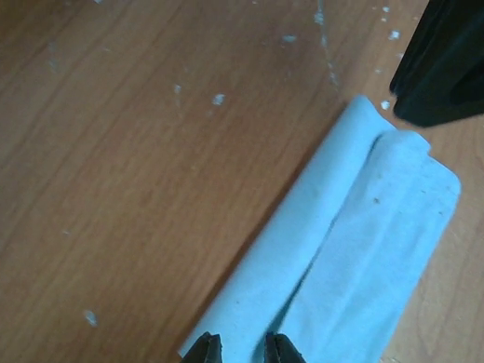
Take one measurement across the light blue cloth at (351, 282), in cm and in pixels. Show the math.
True size ≈ 6.7 cm
Opposite edges: (267, 224), (399, 315)
Size in pixels = √((399 - 267)² + (315 - 224)²) = 160 px
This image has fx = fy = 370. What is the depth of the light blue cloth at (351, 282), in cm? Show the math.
Depth = focal length · true size / size in pixels = 370 · 6.7 / 160 = 15.5 cm
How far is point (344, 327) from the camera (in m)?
0.146
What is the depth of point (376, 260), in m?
0.155
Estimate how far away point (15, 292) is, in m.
0.131
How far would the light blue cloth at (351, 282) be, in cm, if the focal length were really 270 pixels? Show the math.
Depth = focal length · true size / size in pixels = 270 · 6.7 / 160 = 11.3 cm
